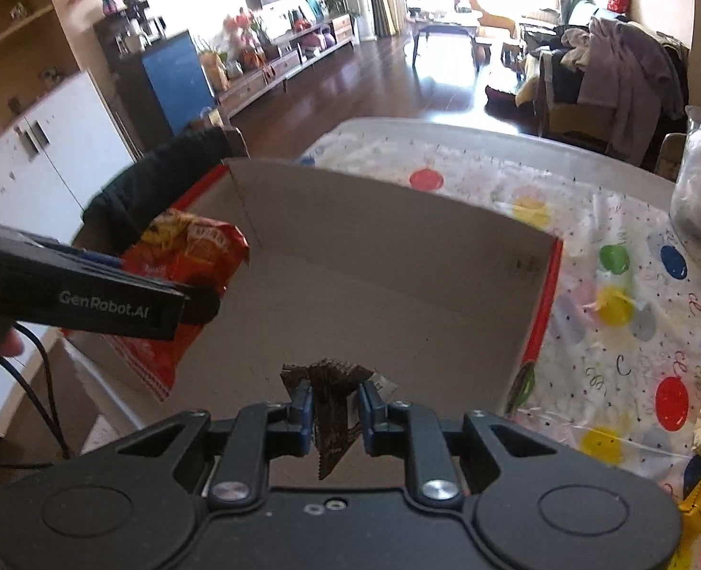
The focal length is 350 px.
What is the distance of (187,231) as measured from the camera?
7.28 inches

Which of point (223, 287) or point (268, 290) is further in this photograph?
point (268, 290)

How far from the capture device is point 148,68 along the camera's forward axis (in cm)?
143.7

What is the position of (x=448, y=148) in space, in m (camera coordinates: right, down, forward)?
(0.134, -0.187, 0.448)

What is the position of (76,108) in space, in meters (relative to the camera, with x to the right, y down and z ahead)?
(-1.279, -0.867, 1.151)

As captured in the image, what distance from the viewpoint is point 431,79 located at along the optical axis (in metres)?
2.56

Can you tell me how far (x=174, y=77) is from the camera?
161.8cm

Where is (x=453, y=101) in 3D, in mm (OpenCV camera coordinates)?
(744, -1326, 2237)

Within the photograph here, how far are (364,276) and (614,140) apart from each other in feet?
5.75

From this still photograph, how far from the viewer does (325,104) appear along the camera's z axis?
245.2 centimetres

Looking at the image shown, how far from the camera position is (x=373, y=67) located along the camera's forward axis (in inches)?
114.50

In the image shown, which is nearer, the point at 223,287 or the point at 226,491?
the point at 226,491

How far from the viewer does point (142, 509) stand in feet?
0.14

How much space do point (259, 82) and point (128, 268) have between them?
2679mm

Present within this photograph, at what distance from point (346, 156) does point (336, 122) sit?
6.475 feet

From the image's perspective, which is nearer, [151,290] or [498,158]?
[151,290]

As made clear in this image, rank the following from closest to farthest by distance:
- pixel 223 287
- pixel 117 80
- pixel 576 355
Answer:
pixel 223 287, pixel 576 355, pixel 117 80

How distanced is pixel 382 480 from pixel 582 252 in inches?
11.28

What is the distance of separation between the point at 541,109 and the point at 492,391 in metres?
1.88

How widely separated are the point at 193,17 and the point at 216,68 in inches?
22.51

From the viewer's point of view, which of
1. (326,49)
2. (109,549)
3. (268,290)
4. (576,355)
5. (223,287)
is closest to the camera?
(109,549)

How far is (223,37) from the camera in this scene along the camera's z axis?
7.219 ft

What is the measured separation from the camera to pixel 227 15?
7.041 ft
